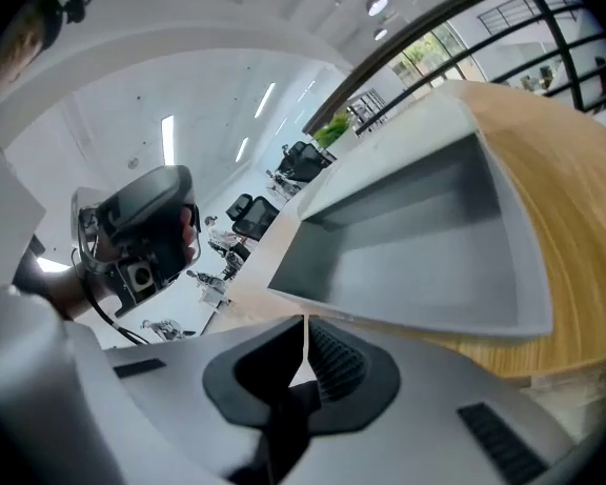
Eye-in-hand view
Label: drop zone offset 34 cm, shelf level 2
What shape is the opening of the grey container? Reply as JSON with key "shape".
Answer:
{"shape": "rectangular"}
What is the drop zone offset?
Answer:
34 cm
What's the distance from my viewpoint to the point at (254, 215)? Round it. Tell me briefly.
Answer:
The camera sees the point at (254, 215) at a depth of 1.7 m.
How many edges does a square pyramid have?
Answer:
Eight edges
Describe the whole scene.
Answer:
A gripper with black fingertips points toward an empty grey container on a wooden surface in a bright, white-walled room. To the left, a hand holds a dark device with a cable, and office chairs and people are visible in the background. Black railings and windows are at the upper right.
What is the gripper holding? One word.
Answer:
Nothing
